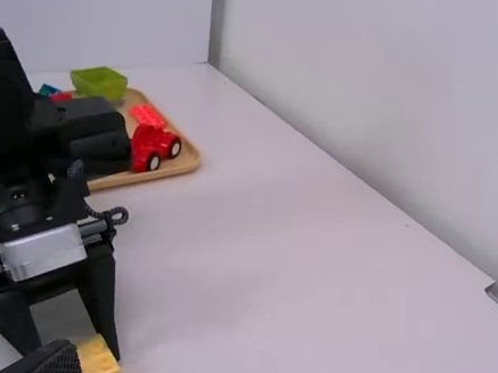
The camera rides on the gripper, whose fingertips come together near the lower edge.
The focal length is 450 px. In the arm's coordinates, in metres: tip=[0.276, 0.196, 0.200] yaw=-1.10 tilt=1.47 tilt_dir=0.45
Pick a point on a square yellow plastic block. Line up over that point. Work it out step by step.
Square yellow plastic block: at (101, 372)
Going straight down, the gripper lands: below the picture
Error right in the picture ≈ -0.101 m
Error up in the picture ≈ 0.143 m
Picture right, in the arm's axes = (cos(yaw), sin(yaw)) = (cos(-1.10), sin(-1.10)) = (0.454, -0.891)
Picture up, in the arm's axes = (-sin(yaw), cos(yaw)) = (0.891, 0.454)
Move = error right × picture right + error up × picture up = -0.101 × (0.454, -0.891) + 0.143 × (0.891, 0.454) = (0.082, 0.155) m
Target = tip + move = (0.276, 0.196) + (0.082, 0.155) = (0.358, 0.351) m
Length of the move = √(0.082² + 0.155²) = 0.175 m
Lined up to begin with (within 0.02 m)? 0.175 ≥ 0.02, so no
